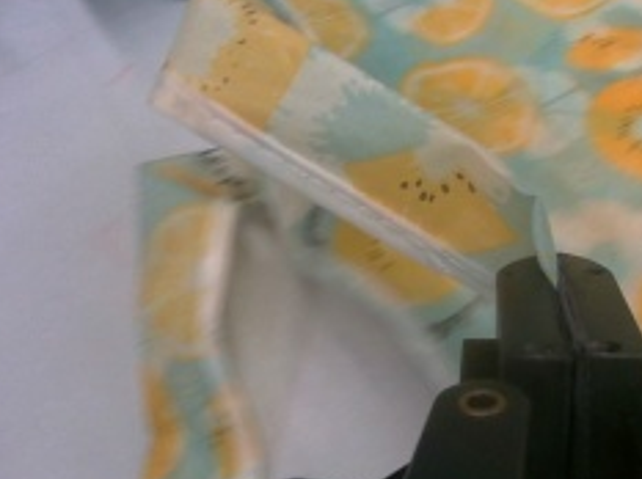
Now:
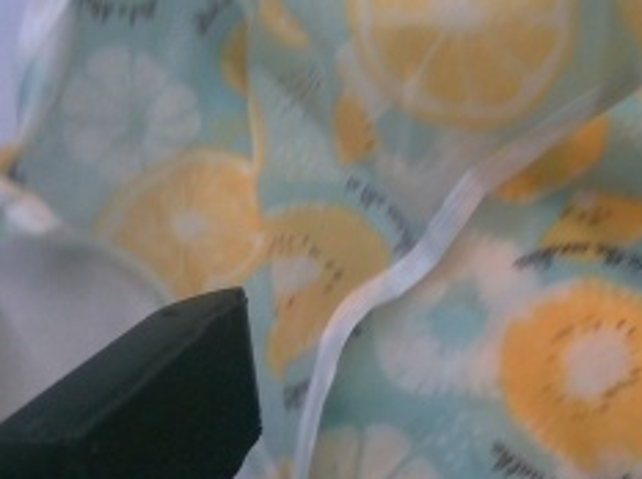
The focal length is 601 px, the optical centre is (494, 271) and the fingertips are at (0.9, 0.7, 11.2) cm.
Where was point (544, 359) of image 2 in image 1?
out of view
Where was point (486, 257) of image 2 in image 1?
[624, 224]
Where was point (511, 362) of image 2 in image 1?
out of view
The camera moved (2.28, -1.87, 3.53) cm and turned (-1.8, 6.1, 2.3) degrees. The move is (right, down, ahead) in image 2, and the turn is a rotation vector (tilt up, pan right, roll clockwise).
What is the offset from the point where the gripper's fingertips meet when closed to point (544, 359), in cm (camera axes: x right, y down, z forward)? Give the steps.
Same point in image 1: out of view, so can't triangulate
Depth ≈ 14.8 cm
Right of the camera = (x - centre x) · depth / focal length = (544 - 494) · 14.8 / 601 = 1.2 cm
Down from the camera = (y - centre y) · depth / focal length = (359 - 271) · 14.8 / 601 = 2.2 cm
From the fingertips = (right, down, depth) - fingertips = (1.2, 2.2, 14.8) - (0.9, 0.7, 11.2) = (0.3, 1.5, 3.6) cm
Would closing now pinch that exact spot? no
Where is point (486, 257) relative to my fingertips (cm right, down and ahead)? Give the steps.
Same point in image 1: (624, 224)
Lens distortion: small
With the camera's turn undone = (624, 224) rotated by (1.8, -6.1, -2.3) degrees = (556, 202)
Disparity in x = 556 - 486 = 70 px
Pixels from centre = 556 - 494 = 62 px
Depth = (focal length · move right - pixels from centre · move ahead) / disparity = (601 · 2.28 - 62 · 3.53) / 70 = (1370.28 - 218.86) / 70 = 1151.42 / 70 = 16.4 cm
Right of the camera = (x - centre x) · depth / focal length = (486 - 494) · 16.4 / 601 = -0.2 cm
Down from the camera = (y - centre y) · depth / focal length = (257 - 271) · 16.4 / 601 = -0.4 cm
From the fingertips = (right, down, depth) - fingertips = (-0.2, -0.4, 16.4) - (0.9, 0.7, 11.2) = (-1.1, -1.1, 5.2) cm
Would closing now pinch that exact spot? no
